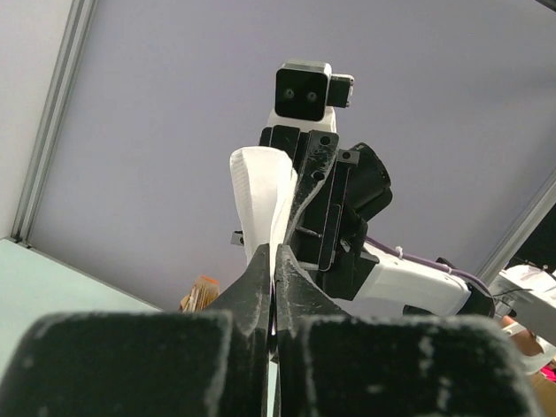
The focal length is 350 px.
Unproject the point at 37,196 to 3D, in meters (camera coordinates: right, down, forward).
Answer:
(-0.577, -0.028, 0.825)

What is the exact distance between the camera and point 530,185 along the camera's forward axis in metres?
0.75

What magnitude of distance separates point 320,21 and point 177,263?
63.2 cm

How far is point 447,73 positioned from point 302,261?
2.076 feet

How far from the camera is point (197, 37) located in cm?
71.0

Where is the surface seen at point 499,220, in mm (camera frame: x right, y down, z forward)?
(505, 28, 779)

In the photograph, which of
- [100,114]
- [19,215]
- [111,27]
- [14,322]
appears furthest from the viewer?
[19,215]

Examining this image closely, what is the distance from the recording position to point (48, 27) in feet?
2.14

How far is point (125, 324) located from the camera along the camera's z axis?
1.35 inches

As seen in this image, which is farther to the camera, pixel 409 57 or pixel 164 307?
pixel 164 307

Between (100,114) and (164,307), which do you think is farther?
(164,307)

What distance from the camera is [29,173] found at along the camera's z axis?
79.5 cm

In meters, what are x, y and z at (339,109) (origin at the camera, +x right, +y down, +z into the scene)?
(0.130, -0.210, 0.732)

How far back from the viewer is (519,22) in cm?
66.7

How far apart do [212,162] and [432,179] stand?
490 mm

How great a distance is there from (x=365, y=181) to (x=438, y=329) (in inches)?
12.34

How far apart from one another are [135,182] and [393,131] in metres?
0.59

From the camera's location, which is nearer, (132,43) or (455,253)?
(132,43)

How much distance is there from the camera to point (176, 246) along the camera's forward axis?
84.4 centimetres

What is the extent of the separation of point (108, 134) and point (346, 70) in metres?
0.54

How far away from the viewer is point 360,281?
1.259ft

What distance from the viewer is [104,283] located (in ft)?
2.67

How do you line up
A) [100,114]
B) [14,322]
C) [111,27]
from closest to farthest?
1. [14,322]
2. [111,27]
3. [100,114]
